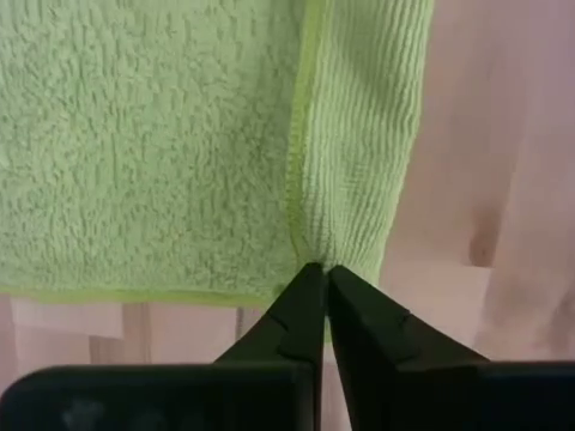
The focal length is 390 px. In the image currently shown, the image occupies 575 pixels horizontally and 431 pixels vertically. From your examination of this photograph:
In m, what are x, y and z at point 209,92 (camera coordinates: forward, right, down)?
(0.119, -0.024, -0.037)

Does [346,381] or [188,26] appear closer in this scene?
[346,381]

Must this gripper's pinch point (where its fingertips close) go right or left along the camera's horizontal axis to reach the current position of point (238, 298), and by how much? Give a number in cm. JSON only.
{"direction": "left", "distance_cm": 3.1}

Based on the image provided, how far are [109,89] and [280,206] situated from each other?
0.06 meters

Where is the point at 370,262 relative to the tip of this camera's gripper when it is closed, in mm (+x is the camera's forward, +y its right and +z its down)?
(14, 12, -4)

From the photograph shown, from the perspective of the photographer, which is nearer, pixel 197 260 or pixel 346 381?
pixel 346 381

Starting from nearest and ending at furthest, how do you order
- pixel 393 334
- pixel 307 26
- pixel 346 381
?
1. pixel 393 334
2. pixel 346 381
3. pixel 307 26

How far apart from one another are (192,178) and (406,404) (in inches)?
3.72

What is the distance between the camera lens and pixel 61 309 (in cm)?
15.2

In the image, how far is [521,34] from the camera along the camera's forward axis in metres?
0.11

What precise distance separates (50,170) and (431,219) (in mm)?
126

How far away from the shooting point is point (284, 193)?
0.403 feet

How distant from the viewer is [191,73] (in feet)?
0.39

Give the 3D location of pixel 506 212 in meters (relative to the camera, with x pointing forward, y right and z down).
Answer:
(0.125, 0.072, -0.001)

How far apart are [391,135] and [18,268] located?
0.442 ft

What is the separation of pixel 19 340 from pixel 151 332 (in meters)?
0.06

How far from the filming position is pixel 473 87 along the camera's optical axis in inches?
4.63

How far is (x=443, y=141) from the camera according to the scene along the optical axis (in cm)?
12.3

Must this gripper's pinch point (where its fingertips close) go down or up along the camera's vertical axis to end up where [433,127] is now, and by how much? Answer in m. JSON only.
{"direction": "up", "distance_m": 0.047}

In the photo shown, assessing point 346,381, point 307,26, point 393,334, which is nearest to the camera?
point 393,334

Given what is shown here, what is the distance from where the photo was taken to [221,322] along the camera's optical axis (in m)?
0.14

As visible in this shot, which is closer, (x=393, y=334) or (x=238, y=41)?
(x=393, y=334)

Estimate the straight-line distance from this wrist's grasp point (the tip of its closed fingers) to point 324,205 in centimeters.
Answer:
2.4

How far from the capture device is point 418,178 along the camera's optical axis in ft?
0.41

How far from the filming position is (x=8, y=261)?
0.14 meters

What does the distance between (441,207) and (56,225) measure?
12.9 cm

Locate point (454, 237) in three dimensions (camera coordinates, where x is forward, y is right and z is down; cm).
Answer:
(12.9, 5.7, 0.8)
